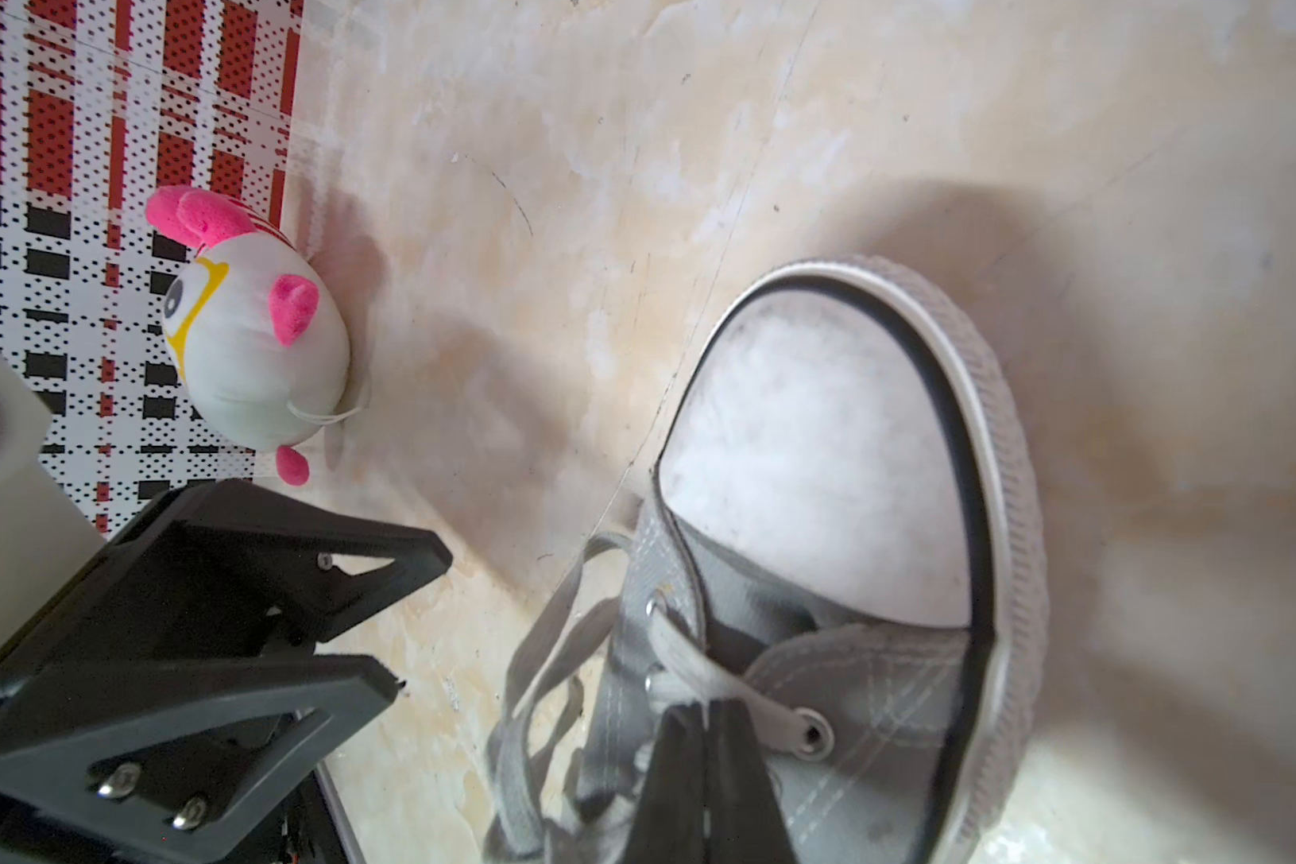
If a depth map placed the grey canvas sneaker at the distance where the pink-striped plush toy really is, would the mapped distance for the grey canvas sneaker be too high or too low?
too high

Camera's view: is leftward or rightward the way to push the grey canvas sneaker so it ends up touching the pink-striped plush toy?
leftward

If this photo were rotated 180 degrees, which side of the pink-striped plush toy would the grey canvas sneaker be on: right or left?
left

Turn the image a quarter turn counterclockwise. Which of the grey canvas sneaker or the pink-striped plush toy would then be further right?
the grey canvas sneaker

